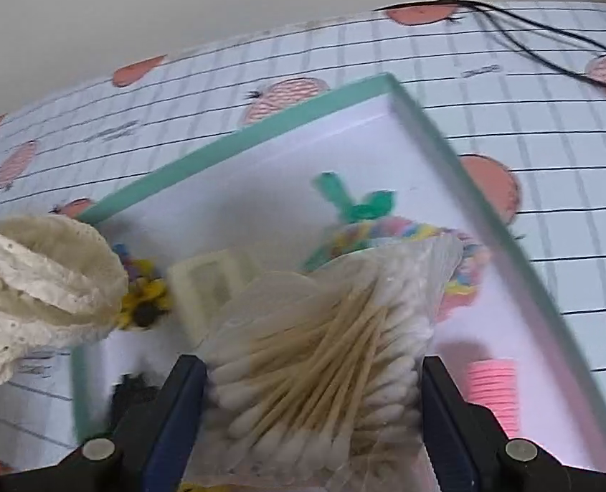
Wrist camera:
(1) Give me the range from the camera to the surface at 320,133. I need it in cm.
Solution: 25.9
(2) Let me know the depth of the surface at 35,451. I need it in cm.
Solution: 20.0
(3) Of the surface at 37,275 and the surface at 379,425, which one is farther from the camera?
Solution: surface at 37,275
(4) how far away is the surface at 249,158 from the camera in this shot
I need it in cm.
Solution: 26.1
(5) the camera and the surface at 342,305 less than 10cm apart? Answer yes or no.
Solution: No
